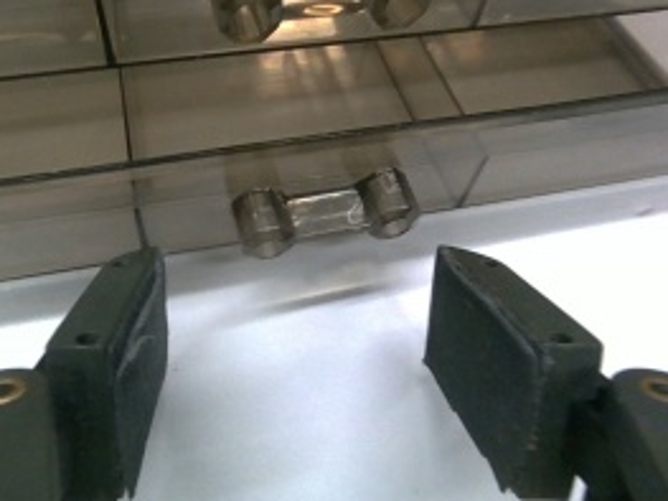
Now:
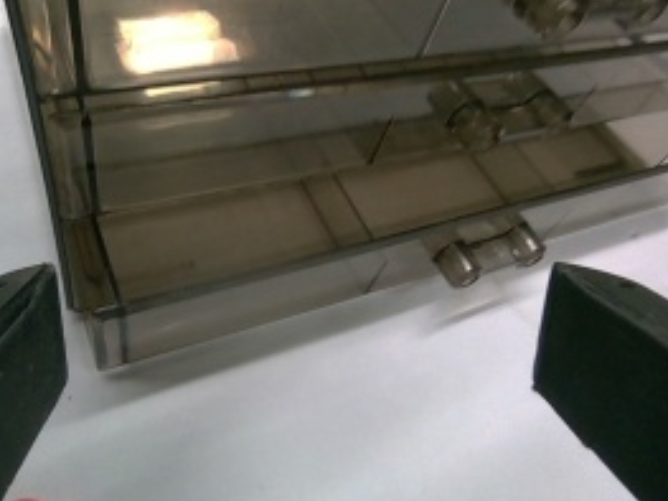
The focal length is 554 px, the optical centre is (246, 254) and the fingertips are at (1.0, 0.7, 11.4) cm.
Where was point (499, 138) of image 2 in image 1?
[275, 23]
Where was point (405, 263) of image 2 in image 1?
[193, 216]
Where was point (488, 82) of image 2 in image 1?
out of view
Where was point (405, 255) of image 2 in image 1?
[192, 203]
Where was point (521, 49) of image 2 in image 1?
out of view
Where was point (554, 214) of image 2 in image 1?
[464, 159]
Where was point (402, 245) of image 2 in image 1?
[176, 182]
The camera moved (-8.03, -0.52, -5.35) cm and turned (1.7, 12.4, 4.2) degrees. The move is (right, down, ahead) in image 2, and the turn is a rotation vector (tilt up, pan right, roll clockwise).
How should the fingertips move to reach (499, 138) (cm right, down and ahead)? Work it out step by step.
Same point in image 1: (275, 23)
Lens distortion: small
Corrected for the turn = (275, 23) rotated by (-1.7, -12.4, -4.2) degrees = (138, 42)
Disparity in x = 138 - 499 = -361 px
Pixels from centre = 138 - 246 = -108 px
Depth = (focal length * move right - pixels from centre * move ahead) / disparity = (554 * (-8.03) - (-108) * (-5.35)) / (-361) = (-4448.62 - 577.8) / (-361) = -5026.42 / (-361) = 13.9 cm
Right of the camera = (x - centre x) * depth / focal length = (499 - 246) * 13.9 / 554 = 6.3 cm
Down from the camera = (y - centre y) * depth / focal length = (138 - 254) * 13.9 / 554 = -2.9 cm
From the fingertips = (right, down, depth) - fingertips = (6.3, -2.9, 13.9) - (1.0, 0.7, 11.4) = (5.3, -3.6, 2.5) cm
Would the fingertips close on that exact spot? no
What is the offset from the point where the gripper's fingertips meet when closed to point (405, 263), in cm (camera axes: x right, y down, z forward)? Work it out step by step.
Same point in image 1: (193, 216)
Lens distortion: small
Corrected for the turn = (193, 216) rotated by (-1.7, -12.4, -4.2) degrees = (66, 240)
Disparity in x = 66 - 405 = -339 px
Pixels from centre = 66 - 246 = -180 px
Depth = (focal length * move right - pixels from centre * move ahead) / disparity = (554 * (-8.03) - (-180) * (-5.35)) / (-339) = (-4448.62 - 963) / (-339) = -5411.62 / (-339) = 16.0 cm
Right of the camera = (x - centre x) * depth / focal length = (405 - 246) * 16.0 / 554 = 4.6 cm
Down from the camera = (y - centre y) * depth / focal length = (263 - 254) * 16.0 / 554 = 0.3 cm
From the fingertips = (right, down, depth) - fingertips = (4.6, 0.3, 16.0) - (1.0, 0.7, 11.4) = (3.6, -0.4, 4.6) cm
Would the fingertips close on that exact spot? no
